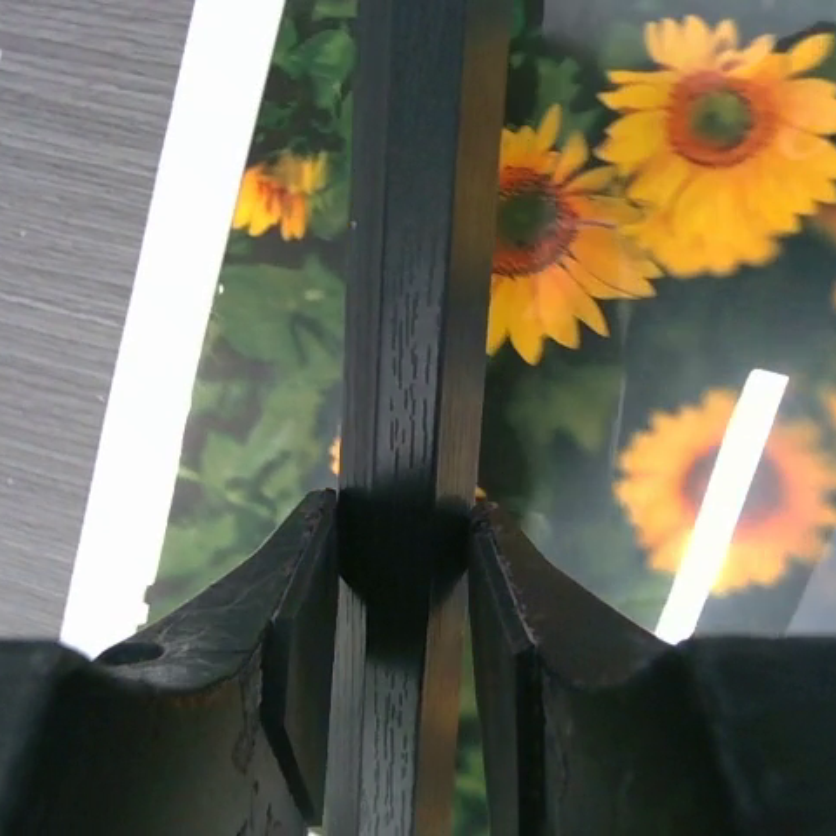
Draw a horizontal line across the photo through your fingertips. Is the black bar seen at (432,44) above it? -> yes
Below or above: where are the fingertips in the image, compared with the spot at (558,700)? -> above
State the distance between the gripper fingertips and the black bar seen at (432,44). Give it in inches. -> approximately 3.3 in
